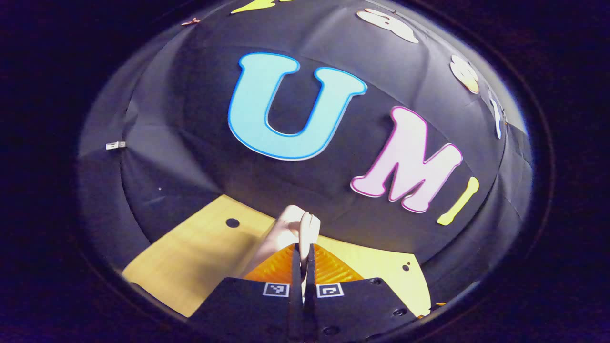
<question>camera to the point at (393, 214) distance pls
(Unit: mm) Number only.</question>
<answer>474</answer>
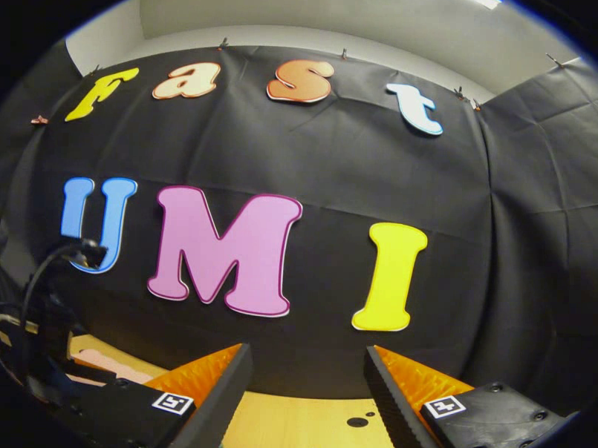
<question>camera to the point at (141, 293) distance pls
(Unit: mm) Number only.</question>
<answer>479</answer>
